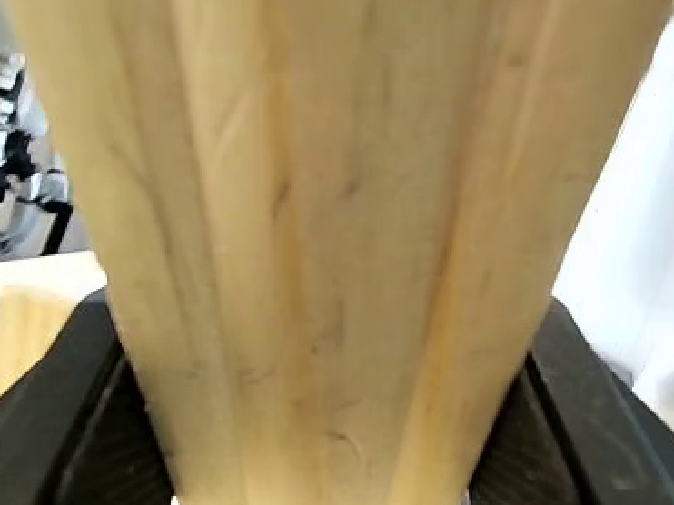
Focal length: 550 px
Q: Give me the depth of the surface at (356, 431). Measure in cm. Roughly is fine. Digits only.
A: 7
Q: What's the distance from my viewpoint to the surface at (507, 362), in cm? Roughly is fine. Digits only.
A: 6
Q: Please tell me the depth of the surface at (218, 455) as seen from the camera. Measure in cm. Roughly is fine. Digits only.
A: 7
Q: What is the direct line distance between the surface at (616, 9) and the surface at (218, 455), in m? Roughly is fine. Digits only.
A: 0.06
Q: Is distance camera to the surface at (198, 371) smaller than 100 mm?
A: yes
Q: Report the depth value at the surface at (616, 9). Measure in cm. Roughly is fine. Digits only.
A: 4
